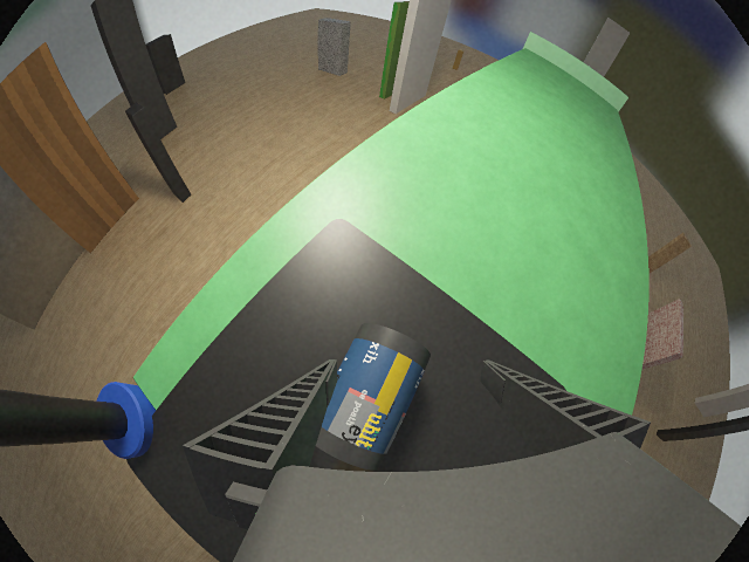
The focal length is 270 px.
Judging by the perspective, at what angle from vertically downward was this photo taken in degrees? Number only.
24
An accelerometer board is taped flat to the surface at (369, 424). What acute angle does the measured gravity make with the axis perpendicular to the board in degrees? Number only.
11
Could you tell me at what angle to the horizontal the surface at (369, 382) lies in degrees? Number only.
13
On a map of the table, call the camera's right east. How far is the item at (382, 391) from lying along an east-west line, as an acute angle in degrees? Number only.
65
